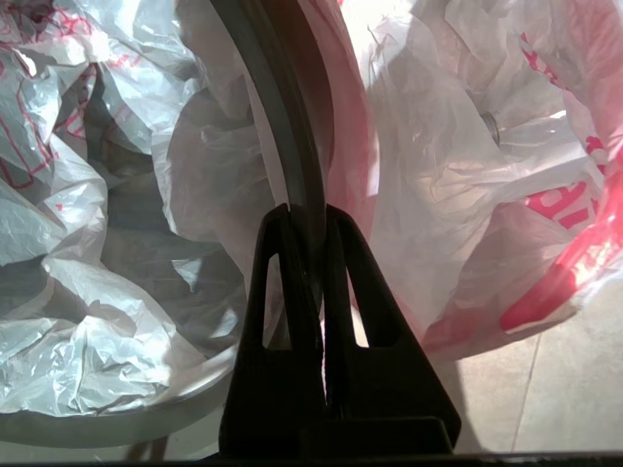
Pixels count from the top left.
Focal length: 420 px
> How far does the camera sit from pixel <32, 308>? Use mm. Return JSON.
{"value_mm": 193}
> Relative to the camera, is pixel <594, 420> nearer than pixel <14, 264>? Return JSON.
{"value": false}
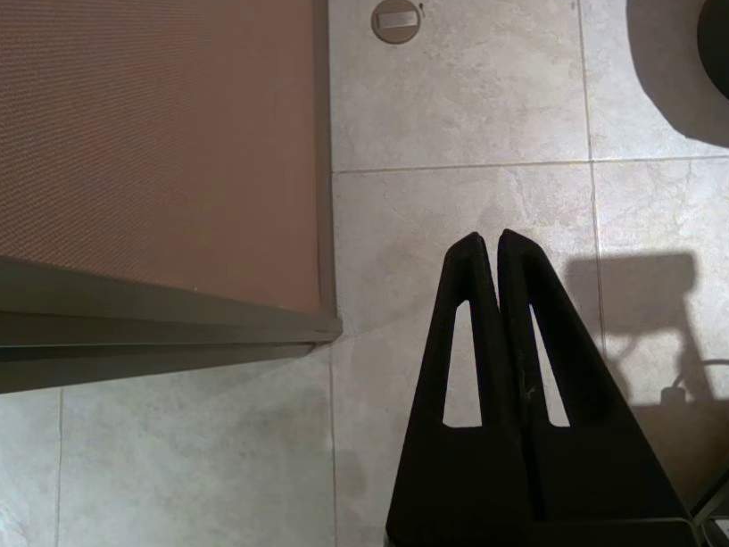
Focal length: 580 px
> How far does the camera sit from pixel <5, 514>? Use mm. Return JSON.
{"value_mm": 687}
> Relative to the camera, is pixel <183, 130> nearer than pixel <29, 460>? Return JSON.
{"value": true}
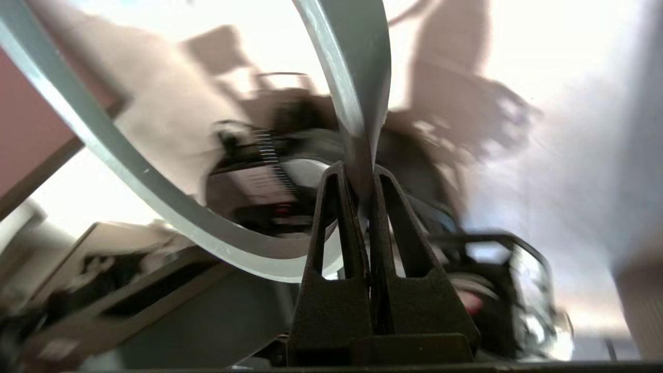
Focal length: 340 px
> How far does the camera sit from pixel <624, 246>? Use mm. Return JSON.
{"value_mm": 803}
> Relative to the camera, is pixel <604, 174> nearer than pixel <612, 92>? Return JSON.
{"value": false}
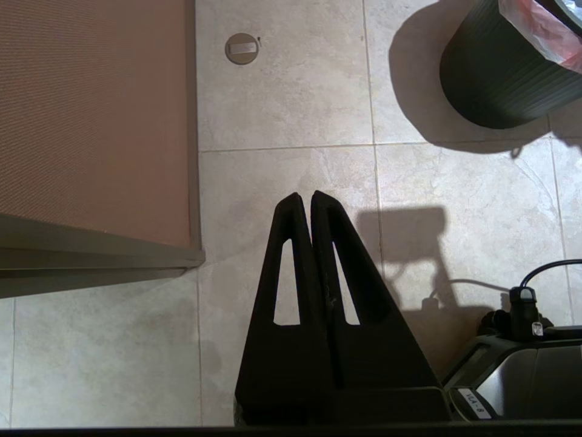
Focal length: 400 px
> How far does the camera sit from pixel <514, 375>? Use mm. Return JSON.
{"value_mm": 399}
